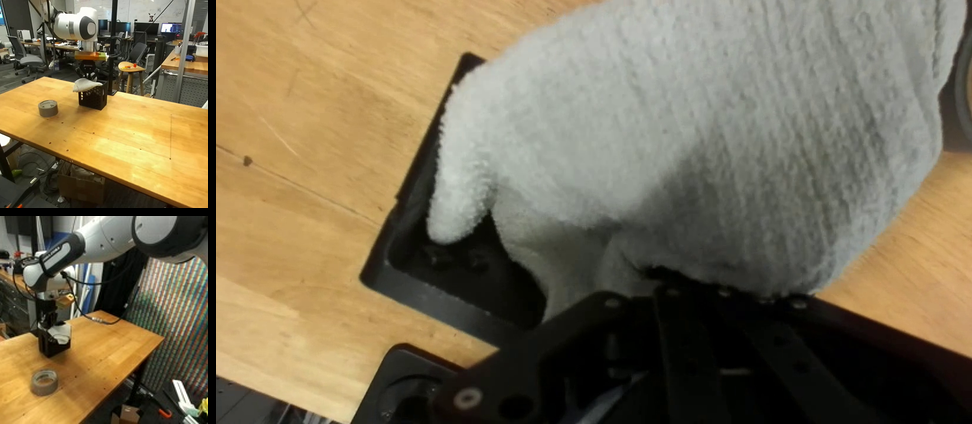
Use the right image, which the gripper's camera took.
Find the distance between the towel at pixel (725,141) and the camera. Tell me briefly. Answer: It's about 11.7 cm away.
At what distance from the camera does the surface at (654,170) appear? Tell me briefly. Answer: Roughly 12.5 cm.
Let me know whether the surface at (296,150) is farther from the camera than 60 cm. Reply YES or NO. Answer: NO
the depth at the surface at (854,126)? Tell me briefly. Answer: I'd estimate 11.1 cm.
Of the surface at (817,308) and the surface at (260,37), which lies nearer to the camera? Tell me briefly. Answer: The surface at (817,308) is nearer the lens.
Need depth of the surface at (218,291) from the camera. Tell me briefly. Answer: I'd estimate 27.3 cm.
